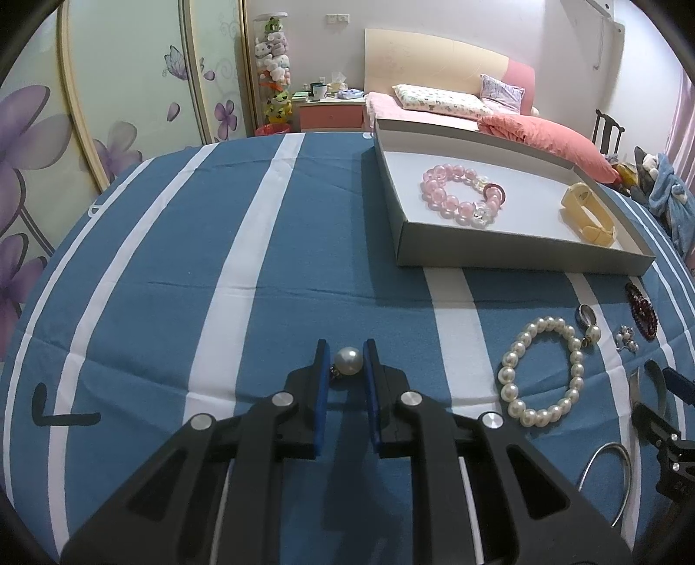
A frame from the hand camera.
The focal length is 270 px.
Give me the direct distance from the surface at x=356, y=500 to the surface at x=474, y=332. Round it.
around 0.11 m
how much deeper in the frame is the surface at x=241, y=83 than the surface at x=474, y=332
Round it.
around 1.28 m
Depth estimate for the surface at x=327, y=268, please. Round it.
around 0.16 m
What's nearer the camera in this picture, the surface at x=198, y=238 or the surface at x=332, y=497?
the surface at x=332, y=497
